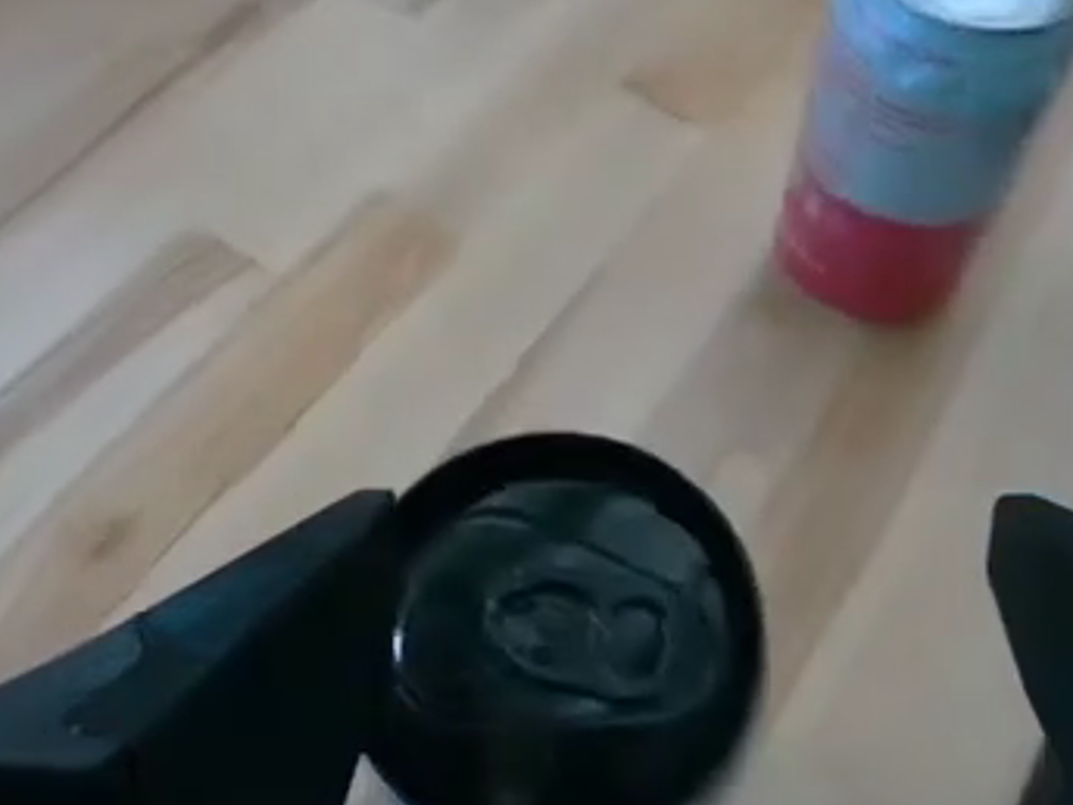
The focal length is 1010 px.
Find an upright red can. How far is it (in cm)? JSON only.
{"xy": [924, 101], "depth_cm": 25.2}
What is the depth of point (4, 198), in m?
0.369
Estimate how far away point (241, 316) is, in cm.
34.4
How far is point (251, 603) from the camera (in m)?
0.077
